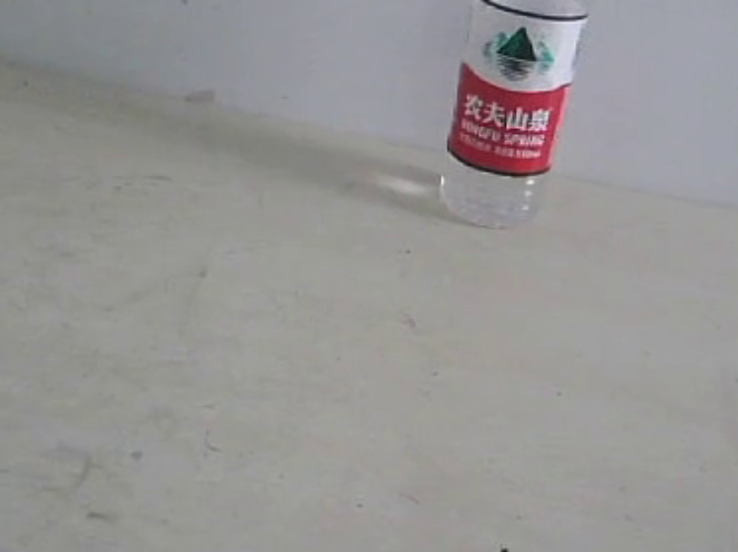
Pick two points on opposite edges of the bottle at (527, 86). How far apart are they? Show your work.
Real size: about 5.9 cm
Edges: (461, 73), (566, 94)
Apparent size = sqrt((566 - 461)^2 + (94 - 73)^2) = 107 px
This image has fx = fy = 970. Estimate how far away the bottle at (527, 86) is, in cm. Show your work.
Depth = focal length * real size / apparent size = 970 * 5.9 / 107 = 53.5 cm
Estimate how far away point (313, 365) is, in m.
0.449
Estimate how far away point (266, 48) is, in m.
0.645
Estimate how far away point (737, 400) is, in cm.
47.5
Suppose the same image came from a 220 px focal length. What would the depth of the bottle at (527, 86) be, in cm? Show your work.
Depth = focal length * real size / apparent size = 220 * 5.9 / 107 = 12.1 cm
